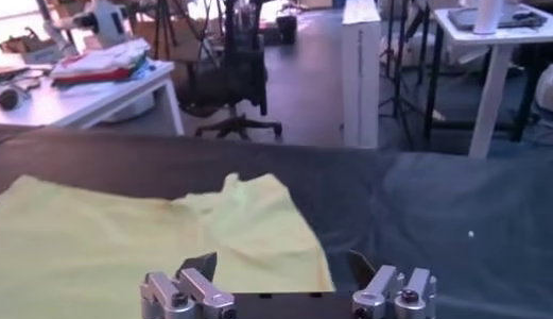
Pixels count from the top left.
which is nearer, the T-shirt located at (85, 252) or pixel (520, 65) the T-shirt located at (85, 252)
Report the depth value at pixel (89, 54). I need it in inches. 46.1 inches
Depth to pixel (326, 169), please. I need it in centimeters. 54.4 centimeters
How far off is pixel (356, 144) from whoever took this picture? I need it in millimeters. 1258 millimeters
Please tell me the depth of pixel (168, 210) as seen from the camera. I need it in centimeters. 48.5 centimeters
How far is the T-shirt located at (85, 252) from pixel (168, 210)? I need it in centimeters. 11.6 centimeters
